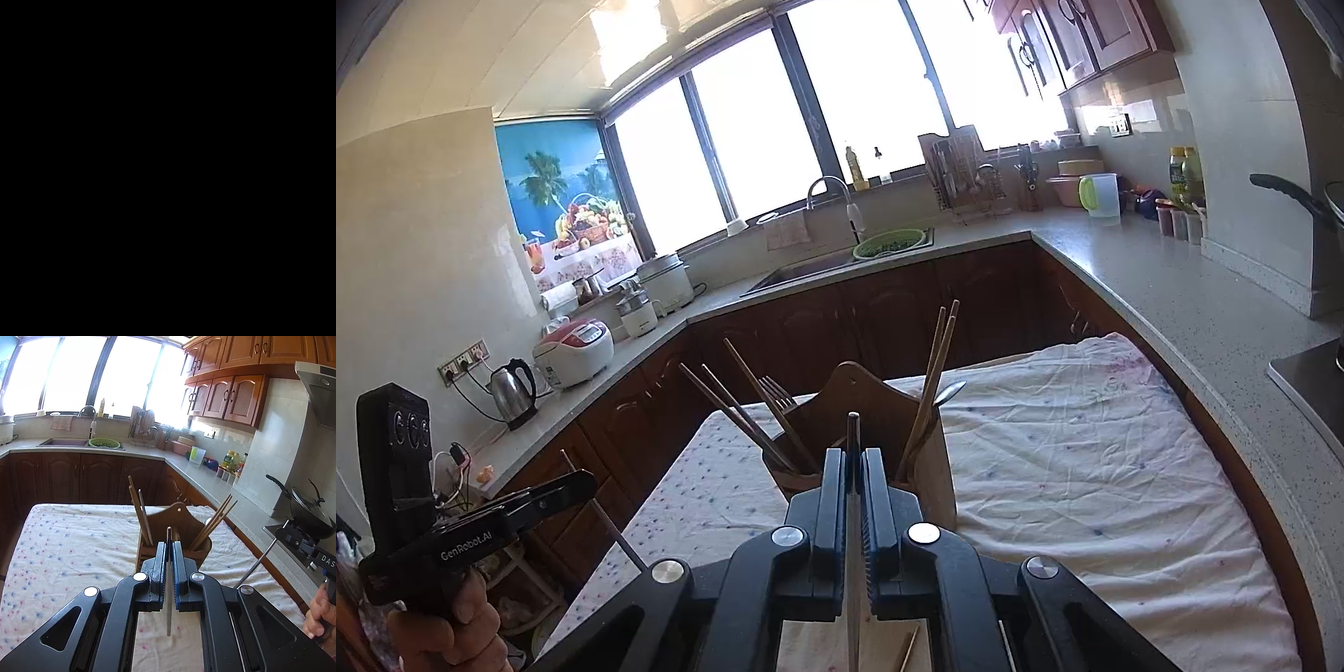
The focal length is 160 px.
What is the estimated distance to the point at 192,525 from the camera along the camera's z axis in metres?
0.354

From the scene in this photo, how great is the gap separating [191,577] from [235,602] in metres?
0.026

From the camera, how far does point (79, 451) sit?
3.462 ft

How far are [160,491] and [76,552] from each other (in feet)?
3.626

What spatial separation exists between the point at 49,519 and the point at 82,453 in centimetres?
84.8

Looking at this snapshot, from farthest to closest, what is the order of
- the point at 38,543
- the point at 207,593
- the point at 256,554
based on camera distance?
the point at 256,554 → the point at 38,543 → the point at 207,593

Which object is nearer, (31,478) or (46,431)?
(31,478)

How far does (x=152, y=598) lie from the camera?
6.5 cm

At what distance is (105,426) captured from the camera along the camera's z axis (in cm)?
147.6

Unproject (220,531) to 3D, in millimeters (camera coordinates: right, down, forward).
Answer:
(213, 112, 615)

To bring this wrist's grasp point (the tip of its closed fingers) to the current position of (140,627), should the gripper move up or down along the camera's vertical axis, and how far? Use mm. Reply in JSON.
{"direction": "down", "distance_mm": 202}

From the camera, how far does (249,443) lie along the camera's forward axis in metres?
1.155

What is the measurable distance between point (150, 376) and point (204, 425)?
929mm

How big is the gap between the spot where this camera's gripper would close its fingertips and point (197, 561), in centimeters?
22.4

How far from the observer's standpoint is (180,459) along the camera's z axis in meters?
1.441

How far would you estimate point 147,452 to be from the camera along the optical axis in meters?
1.387

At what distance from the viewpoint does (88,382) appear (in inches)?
50.34

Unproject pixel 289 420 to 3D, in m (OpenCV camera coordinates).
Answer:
(0.688, -0.475, 0.620)

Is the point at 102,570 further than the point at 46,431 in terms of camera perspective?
No

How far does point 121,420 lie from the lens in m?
1.521

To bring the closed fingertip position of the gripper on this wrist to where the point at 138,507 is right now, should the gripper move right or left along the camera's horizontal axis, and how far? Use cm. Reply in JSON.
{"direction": "left", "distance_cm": 4.5}

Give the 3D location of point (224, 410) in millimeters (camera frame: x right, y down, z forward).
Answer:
(438, -720, 1026)

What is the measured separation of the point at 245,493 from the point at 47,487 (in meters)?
1.541

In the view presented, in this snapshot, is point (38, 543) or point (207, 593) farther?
point (38, 543)

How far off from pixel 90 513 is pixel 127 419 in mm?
1515

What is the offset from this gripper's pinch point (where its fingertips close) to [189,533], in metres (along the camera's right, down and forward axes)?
(0.049, 0.031, 0.228)

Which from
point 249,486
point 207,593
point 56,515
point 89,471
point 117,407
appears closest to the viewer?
point 207,593
